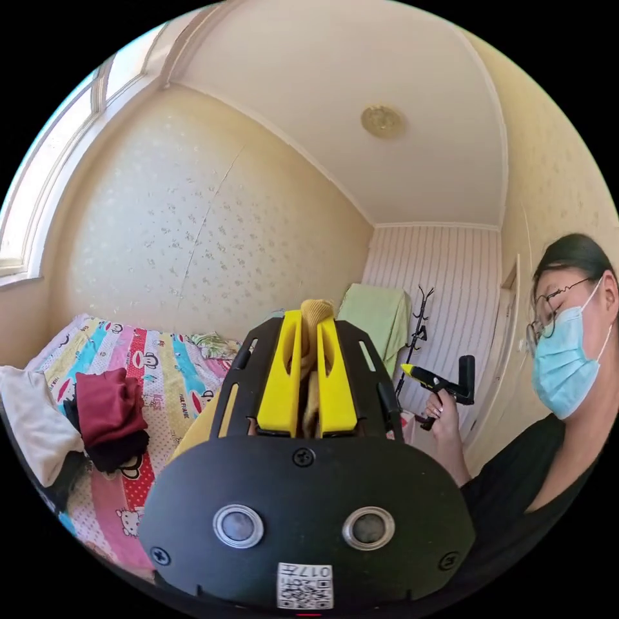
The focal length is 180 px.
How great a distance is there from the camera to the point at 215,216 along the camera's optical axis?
134.3 cm

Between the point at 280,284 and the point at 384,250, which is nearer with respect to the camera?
the point at 280,284

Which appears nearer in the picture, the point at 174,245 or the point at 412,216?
the point at 174,245

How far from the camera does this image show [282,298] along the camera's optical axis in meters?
2.048

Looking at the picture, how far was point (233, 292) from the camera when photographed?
1653mm

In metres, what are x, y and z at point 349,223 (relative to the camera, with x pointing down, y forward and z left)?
(-1.392, 2.501, -0.547)

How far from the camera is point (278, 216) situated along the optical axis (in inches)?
68.91

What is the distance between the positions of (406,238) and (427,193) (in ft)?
2.826

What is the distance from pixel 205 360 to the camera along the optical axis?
3.728 ft

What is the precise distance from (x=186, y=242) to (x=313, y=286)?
153.9cm

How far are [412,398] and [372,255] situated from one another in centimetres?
233.0

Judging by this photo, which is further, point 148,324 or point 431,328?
point 431,328

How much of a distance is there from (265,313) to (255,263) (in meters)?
0.538

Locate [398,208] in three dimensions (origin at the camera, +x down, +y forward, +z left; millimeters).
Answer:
(-1628, 2297, -1303)

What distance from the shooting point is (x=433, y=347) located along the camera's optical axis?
2098mm

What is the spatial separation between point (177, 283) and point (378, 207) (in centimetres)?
281.5

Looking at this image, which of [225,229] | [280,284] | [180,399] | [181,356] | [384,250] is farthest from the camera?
[384,250]

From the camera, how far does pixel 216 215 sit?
1.347 metres

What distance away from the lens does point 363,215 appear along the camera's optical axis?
2709 millimetres

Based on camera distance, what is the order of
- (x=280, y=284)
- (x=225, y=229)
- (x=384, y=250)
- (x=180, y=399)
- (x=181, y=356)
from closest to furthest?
1. (x=180, y=399)
2. (x=181, y=356)
3. (x=225, y=229)
4. (x=280, y=284)
5. (x=384, y=250)

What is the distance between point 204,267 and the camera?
1408 millimetres

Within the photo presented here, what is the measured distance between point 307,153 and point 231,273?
1688 millimetres

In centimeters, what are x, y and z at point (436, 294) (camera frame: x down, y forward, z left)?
(-29.5, 217.4, -170.8)
